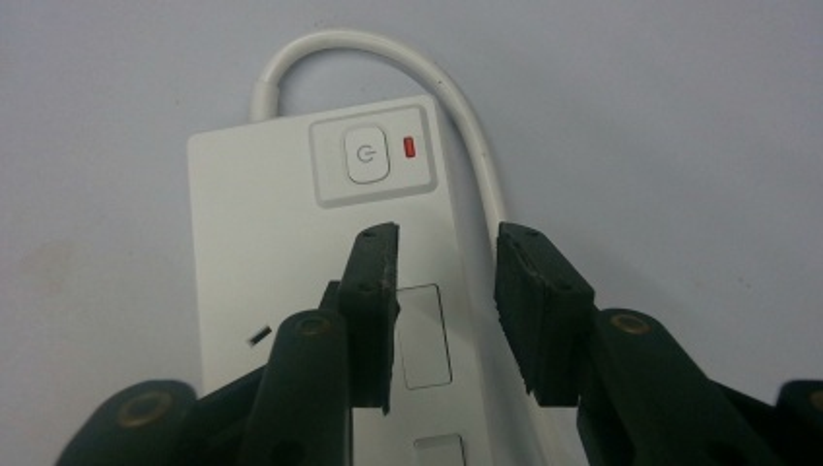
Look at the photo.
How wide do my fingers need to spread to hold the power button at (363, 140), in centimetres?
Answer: 1.3 centimetres
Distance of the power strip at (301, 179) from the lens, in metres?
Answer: 0.135 metres
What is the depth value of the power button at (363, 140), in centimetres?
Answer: 13.2 centimetres
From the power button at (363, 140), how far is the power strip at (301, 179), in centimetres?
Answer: 2.4 centimetres
